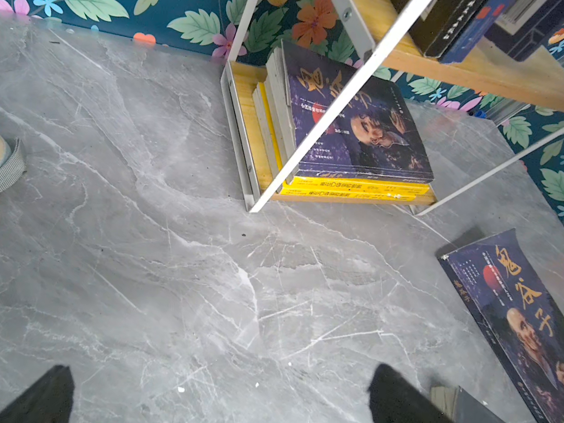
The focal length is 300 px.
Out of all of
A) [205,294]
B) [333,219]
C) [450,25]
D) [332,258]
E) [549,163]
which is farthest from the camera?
[549,163]

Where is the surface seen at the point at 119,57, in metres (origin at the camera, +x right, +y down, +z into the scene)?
(-0.213, -0.190, 0.365)

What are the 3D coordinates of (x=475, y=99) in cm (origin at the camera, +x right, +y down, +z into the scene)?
(43.7, -24.5, 80.8)

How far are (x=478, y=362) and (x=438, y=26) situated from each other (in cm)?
38.8

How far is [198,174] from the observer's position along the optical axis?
34.5 centimetres

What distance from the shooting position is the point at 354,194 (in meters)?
0.39

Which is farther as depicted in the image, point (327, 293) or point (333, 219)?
point (333, 219)

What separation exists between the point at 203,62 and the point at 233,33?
0.227 ft

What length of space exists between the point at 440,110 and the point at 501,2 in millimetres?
585

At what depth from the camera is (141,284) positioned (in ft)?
0.85

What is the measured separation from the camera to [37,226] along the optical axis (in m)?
0.23

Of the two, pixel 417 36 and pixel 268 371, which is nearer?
pixel 417 36

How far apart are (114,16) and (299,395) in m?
0.49

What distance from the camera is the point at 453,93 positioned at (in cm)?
76.6

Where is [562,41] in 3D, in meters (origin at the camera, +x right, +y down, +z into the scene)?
(0.548, -0.320, 0.732)

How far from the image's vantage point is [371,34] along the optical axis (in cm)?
20.2

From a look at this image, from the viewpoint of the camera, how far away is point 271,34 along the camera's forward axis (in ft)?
1.61

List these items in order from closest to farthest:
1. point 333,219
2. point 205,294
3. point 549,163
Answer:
point 205,294 → point 333,219 → point 549,163

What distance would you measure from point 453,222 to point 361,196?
0.771 feet

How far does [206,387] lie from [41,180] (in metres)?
0.24

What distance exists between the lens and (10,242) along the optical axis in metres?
0.22

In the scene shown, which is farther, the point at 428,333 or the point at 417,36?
the point at 428,333

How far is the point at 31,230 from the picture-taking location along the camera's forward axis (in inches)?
9.06
